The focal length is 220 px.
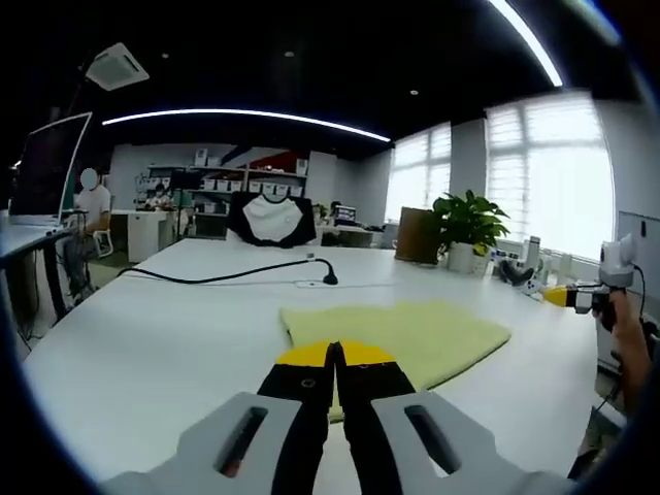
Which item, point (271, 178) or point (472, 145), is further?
point (271, 178)

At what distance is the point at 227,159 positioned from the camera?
4.52 metres

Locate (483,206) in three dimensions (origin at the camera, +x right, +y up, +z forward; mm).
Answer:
(620, 162, 765)

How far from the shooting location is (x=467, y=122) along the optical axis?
7.674ft

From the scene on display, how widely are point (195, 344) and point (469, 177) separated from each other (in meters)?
3.12

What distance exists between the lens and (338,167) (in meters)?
5.44

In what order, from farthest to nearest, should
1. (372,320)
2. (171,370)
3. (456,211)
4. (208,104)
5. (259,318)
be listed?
(208,104) > (456,211) > (372,320) > (259,318) > (171,370)

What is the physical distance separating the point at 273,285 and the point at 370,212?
4.67 m

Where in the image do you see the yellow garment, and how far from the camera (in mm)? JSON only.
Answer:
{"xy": [402, 333], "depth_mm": 307}

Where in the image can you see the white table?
(133, 351)

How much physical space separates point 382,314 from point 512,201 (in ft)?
8.28

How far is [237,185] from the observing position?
14.942ft

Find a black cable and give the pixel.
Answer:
(221, 277)

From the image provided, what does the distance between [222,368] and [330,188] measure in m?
5.38

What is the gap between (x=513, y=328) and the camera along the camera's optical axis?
31.0cm

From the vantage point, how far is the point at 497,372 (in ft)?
0.62

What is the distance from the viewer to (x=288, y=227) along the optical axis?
3.646 ft

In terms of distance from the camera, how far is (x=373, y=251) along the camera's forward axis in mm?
1213

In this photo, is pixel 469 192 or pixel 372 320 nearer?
pixel 372 320

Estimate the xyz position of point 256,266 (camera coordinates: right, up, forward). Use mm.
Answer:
(-239, -64, 603)
